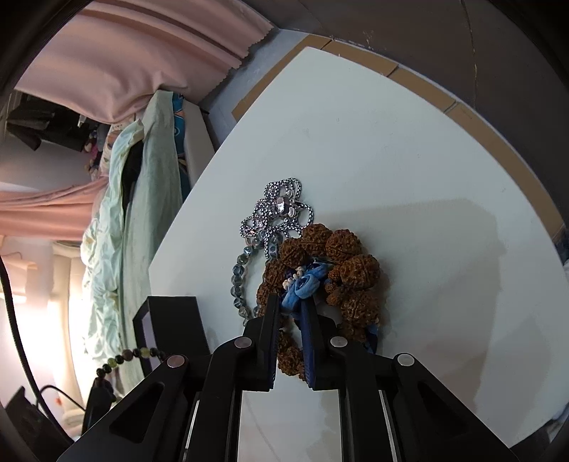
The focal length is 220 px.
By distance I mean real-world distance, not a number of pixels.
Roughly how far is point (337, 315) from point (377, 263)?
36 mm

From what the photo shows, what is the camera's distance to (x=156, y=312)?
0.19 meters

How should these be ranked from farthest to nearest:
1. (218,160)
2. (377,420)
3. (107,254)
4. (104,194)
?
(104,194) → (107,254) → (218,160) → (377,420)

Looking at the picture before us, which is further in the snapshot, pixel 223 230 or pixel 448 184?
pixel 223 230

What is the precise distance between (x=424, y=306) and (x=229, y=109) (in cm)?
144.3

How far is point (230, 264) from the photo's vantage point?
0.645 ft

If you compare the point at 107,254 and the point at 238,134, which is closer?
the point at 238,134

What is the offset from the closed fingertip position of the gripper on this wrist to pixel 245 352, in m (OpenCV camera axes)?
(-0.016, 0.003, -0.057)

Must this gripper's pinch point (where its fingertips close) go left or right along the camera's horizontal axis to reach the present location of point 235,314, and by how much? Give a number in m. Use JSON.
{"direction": "left", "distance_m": 0.047}

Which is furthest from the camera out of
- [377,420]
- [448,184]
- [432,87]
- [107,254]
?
[107,254]

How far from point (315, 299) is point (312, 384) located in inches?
2.31

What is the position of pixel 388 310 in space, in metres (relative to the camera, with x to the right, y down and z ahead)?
(0.053, 0.035, 0.104)

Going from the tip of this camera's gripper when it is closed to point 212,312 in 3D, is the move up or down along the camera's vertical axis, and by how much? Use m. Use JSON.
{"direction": "down", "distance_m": 0.033}

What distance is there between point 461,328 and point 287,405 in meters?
0.13

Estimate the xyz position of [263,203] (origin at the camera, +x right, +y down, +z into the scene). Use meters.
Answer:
(-0.019, -0.033, 0.175)

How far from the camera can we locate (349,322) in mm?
99

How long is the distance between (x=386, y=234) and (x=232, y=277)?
13.0 cm

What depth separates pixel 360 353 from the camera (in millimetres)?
69

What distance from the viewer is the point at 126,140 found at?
0.60 m

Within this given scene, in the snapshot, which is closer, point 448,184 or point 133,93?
point 448,184

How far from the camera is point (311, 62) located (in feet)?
0.51

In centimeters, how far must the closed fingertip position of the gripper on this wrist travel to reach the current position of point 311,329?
4.5

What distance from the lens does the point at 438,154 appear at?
0.09m

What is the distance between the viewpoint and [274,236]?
0.16 m

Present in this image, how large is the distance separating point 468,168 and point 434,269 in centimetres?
5.7

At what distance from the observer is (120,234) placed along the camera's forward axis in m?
0.63

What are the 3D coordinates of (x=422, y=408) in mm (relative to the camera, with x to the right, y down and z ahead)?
(40, 48, 42)
